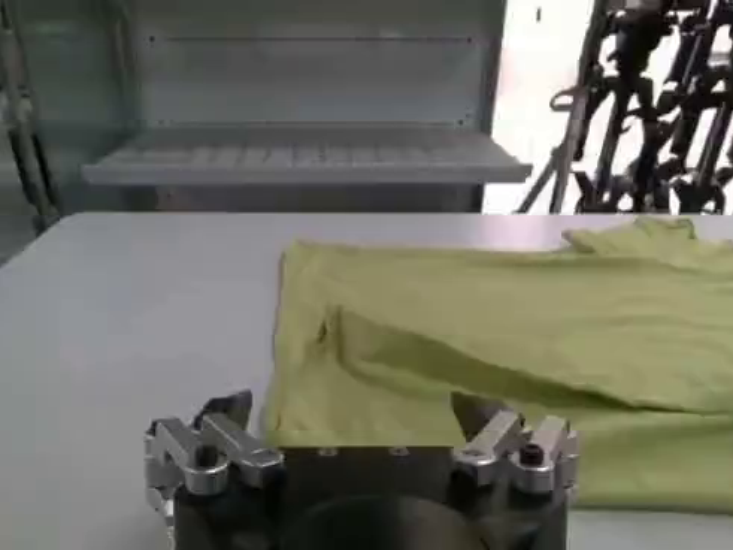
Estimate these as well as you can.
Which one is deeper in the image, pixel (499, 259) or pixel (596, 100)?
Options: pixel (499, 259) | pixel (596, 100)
pixel (596, 100)
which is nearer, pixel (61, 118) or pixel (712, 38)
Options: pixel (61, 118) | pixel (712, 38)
pixel (61, 118)
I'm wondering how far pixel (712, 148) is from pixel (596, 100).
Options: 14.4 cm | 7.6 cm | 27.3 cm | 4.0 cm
27.3 cm
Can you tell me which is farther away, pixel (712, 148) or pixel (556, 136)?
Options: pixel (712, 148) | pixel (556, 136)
pixel (556, 136)
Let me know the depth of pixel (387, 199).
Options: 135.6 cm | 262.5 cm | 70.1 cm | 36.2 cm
135.6 cm
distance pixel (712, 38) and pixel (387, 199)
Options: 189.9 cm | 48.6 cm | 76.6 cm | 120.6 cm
76.6 cm
